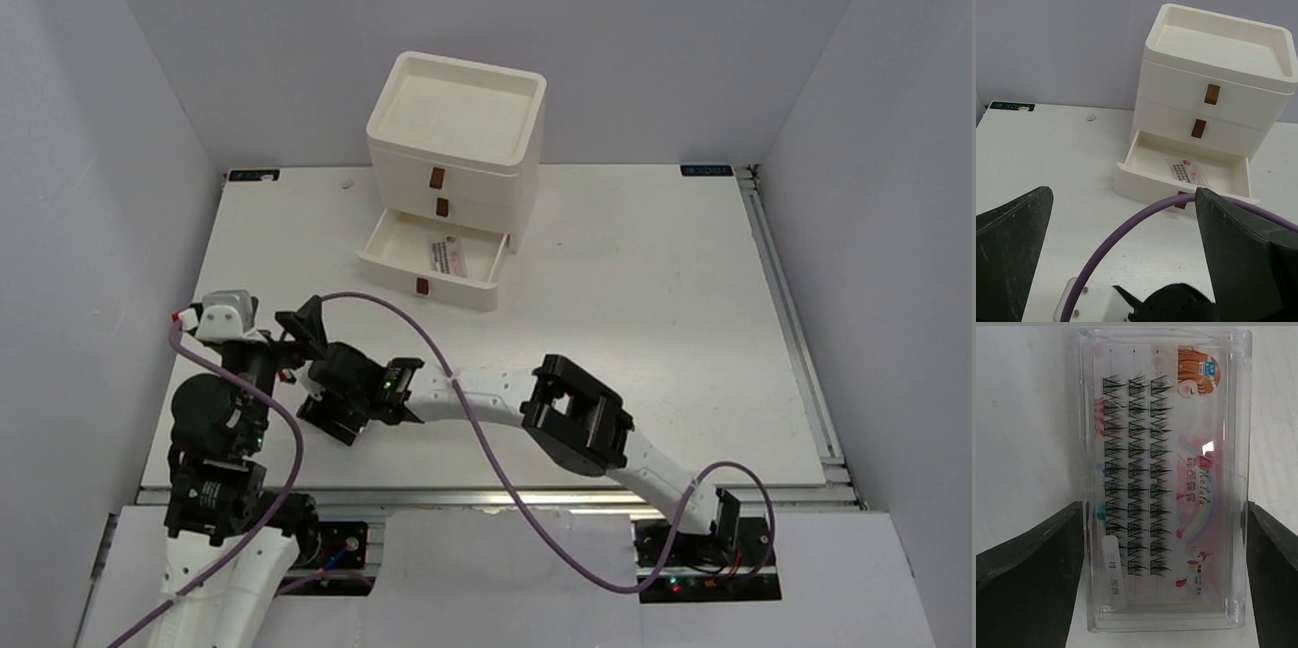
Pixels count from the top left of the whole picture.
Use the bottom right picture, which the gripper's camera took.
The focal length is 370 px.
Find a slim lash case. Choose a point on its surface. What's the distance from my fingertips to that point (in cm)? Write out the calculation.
Where the fingertips would meet: at (1166, 512), depth: about 14.9 cm
Slim lash case: at (1164, 428), depth: about 13.9 cm
Ahead = object depth - fingertip depth = 13.9 - 14.9 = -1.0 cm
Right of the fingertips: about -0.1 cm
Down from the fingertips: about -3.3 cm
Straight-line distance = sqrt(ahead^2 + right^2 + down^2) = sqrt((-1.0)^2 + (-0.1)^2 + (-3.3)^2) = 3.4 cm
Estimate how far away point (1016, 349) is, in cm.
14.1
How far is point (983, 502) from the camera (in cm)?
14.9
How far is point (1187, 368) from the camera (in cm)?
13.7
